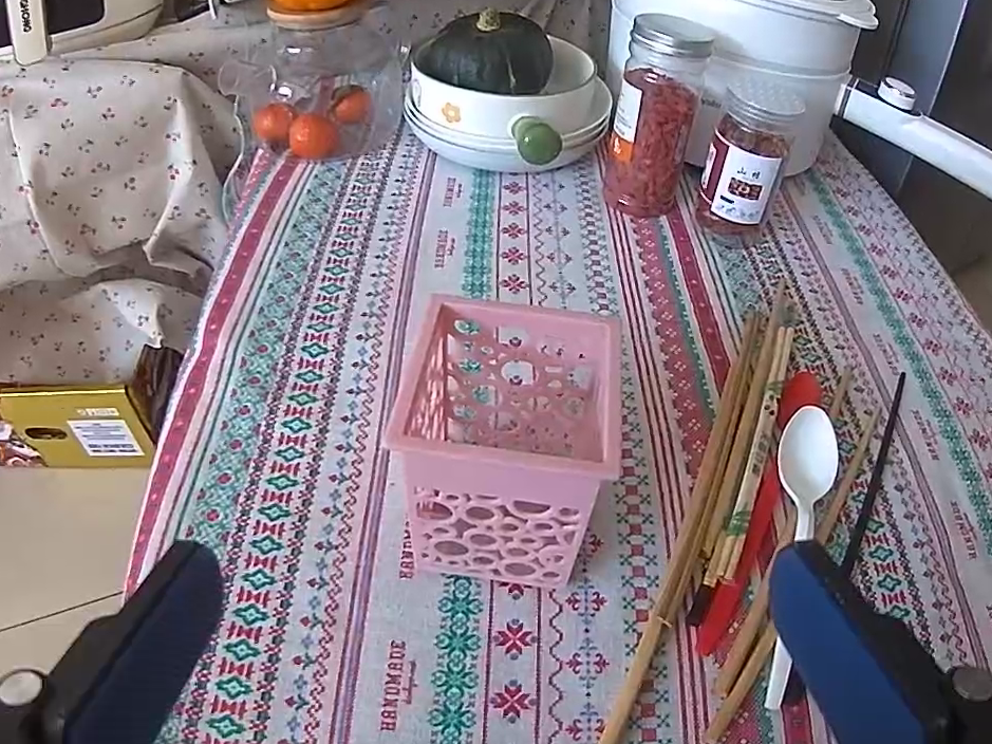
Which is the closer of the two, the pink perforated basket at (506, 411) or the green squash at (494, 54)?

That would be the pink perforated basket.

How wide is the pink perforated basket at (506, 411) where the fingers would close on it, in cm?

Just about 7.7 cm.

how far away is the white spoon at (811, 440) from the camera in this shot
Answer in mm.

It's roughly 314 mm from the lens.

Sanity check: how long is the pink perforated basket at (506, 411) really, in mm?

Maybe 116 mm.

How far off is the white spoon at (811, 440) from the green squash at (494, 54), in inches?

Roughly 13.8 in in a straight line.

